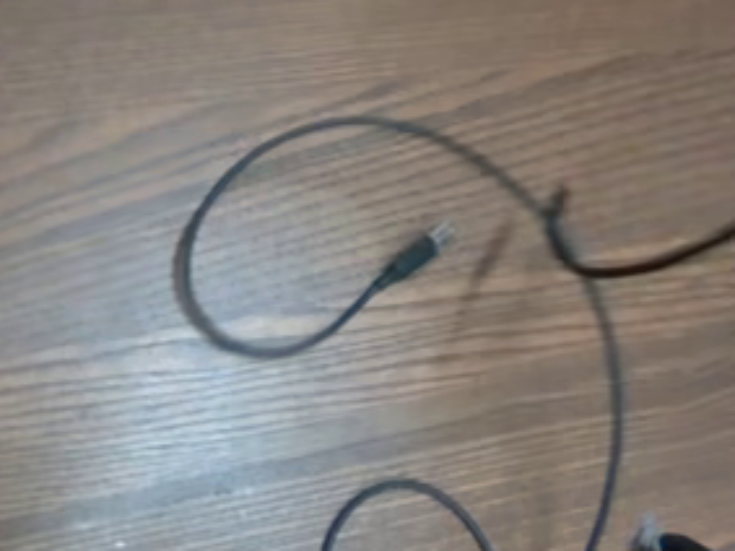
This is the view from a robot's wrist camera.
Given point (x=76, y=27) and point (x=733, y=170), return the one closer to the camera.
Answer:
Point (x=76, y=27)
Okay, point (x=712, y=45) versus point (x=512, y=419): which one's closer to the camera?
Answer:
Point (x=512, y=419)
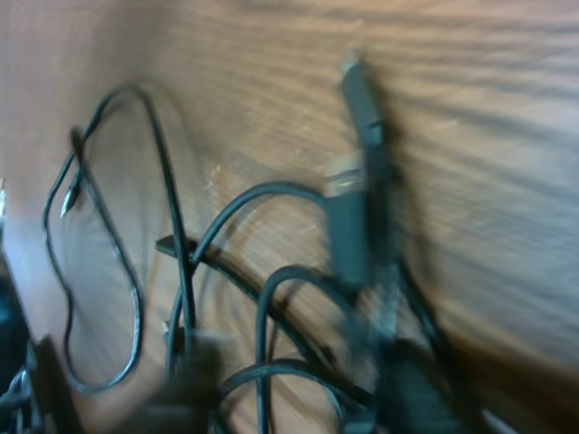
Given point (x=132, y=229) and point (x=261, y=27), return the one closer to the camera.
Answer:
Point (x=261, y=27)
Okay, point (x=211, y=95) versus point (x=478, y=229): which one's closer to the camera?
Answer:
Point (x=478, y=229)
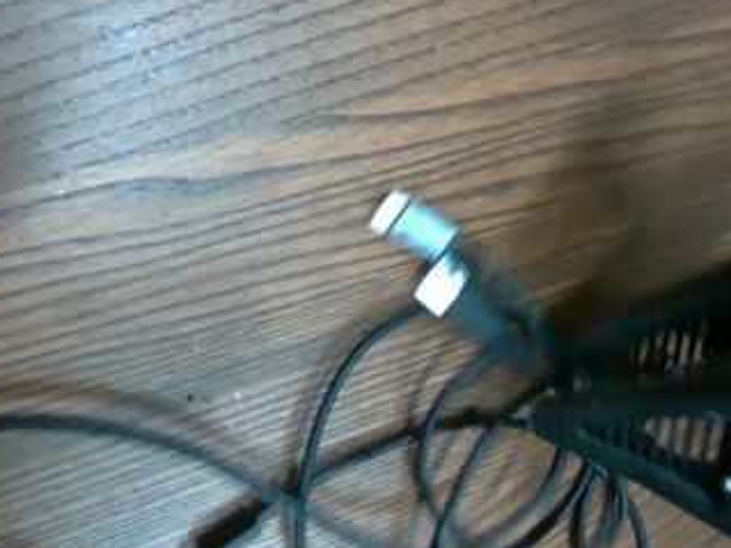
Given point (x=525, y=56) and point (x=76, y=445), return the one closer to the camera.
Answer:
Point (x=76, y=445)
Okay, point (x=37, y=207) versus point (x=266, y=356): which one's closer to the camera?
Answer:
Point (x=37, y=207)
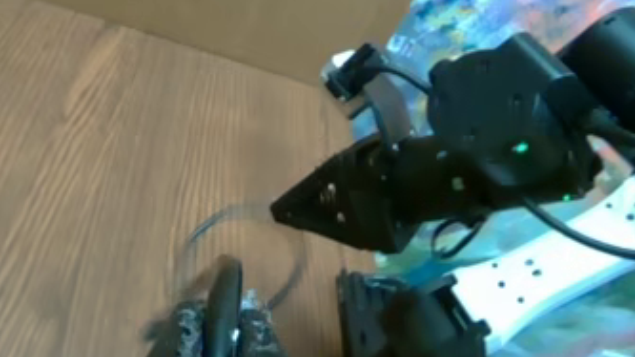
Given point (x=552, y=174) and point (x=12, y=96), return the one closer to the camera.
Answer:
Point (x=552, y=174)
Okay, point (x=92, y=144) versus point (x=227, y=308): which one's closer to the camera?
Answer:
Point (x=227, y=308)
